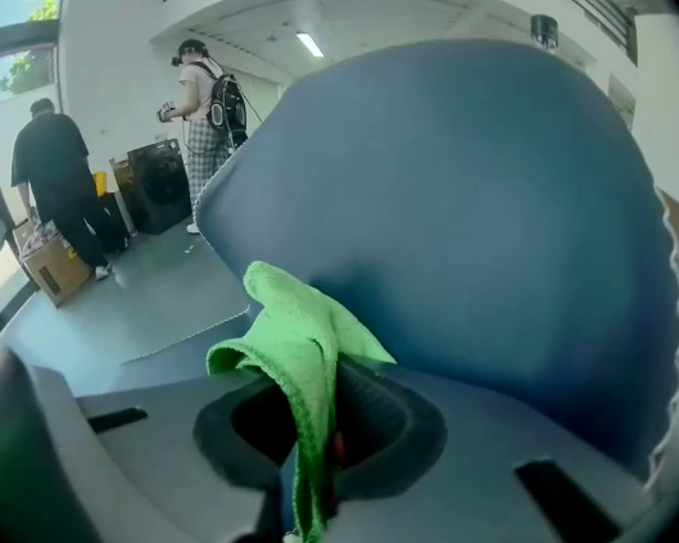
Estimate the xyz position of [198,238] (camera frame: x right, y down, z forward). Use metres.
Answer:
(-1.211, -0.276, 1.401)

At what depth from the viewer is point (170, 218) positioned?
150.3 cm

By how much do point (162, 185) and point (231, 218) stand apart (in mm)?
2022

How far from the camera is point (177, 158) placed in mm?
1381

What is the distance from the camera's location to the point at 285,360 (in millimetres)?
77

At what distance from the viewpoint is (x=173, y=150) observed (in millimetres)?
1306

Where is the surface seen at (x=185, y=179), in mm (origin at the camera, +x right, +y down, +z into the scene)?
(-1625, -969, 1553)

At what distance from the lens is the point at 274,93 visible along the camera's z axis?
3941 millimetres

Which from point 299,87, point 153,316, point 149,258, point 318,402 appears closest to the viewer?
point 318,402

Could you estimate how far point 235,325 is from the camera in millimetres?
364

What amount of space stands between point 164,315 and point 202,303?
23.1 cm

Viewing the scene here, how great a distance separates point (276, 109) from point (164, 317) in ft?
3.834

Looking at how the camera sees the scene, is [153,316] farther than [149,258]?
No

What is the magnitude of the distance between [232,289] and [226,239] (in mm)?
862

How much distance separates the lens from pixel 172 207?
149.9cm

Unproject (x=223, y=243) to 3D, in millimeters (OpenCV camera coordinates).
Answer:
(-185, -44, 276)

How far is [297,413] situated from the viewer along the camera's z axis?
3.17 inches

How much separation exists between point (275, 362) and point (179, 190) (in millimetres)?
2341

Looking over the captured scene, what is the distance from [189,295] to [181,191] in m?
1.403

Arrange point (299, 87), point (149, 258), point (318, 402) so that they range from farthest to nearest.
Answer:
point (149, 258) → point (299, 87) → point (318, 402)

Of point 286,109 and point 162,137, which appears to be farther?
point 162,137

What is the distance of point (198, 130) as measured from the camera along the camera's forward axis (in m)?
0.971
